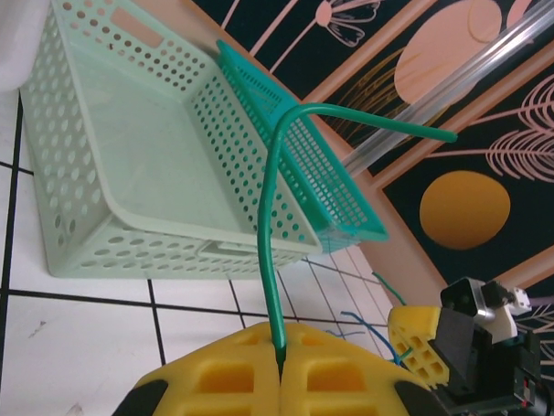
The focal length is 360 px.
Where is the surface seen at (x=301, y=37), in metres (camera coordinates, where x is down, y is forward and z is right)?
(-0.302, 0.637, 0.043)

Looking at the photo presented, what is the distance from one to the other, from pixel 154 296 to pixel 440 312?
0.228 m

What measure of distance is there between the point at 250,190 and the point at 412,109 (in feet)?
1.983

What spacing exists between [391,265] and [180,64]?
616mm

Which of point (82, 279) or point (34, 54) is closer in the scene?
point (34, 54)

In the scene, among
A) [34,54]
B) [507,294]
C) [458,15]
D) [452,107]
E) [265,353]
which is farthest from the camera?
[452,107]

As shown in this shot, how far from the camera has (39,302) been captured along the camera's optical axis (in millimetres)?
213

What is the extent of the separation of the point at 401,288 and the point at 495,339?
494 millimetres

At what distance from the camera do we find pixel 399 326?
0.966 feet

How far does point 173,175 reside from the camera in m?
0.409

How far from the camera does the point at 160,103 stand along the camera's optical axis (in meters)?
0.494

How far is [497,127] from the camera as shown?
786mm

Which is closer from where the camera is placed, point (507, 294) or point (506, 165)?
point (507, 294)

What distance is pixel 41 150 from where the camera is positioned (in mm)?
258

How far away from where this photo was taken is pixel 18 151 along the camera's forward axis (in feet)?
0.877

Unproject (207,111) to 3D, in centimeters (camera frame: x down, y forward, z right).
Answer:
(-14.0, 52.1, -10.0)

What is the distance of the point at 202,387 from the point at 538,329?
2.544ft

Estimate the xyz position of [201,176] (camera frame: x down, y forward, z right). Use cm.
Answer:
(-4.0, 45.8, -9.6)

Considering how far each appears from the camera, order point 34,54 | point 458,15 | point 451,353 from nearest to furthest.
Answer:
point 34,54 → point 451,353 → point 458,15

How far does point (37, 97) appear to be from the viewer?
27.6 cm

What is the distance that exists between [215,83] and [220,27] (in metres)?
0.120

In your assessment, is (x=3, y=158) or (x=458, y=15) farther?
(x=458, y=15)

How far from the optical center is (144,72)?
48.2cm
